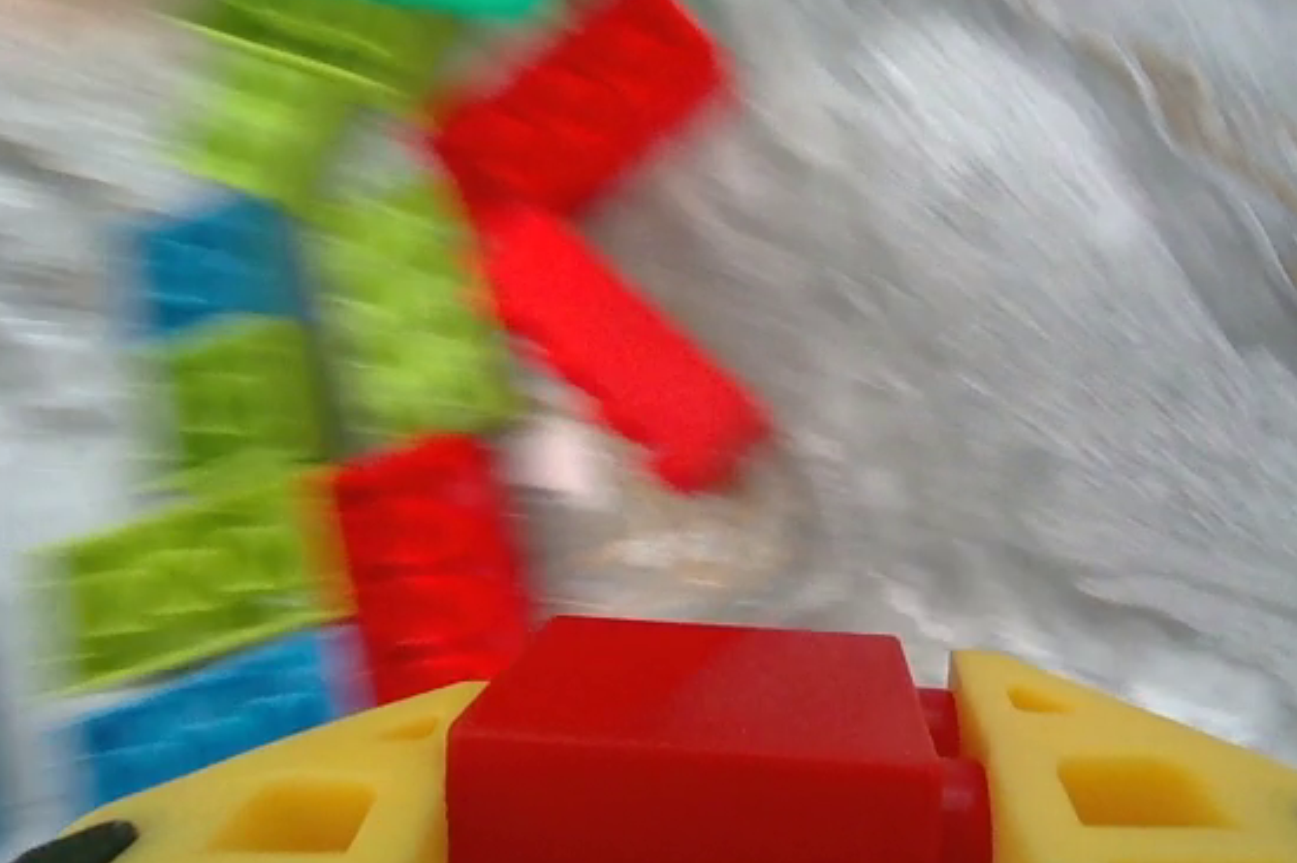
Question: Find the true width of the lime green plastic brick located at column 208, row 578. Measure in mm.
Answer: Approximately 32 mm.

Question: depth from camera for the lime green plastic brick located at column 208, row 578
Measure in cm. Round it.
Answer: Approximately 19 cm.

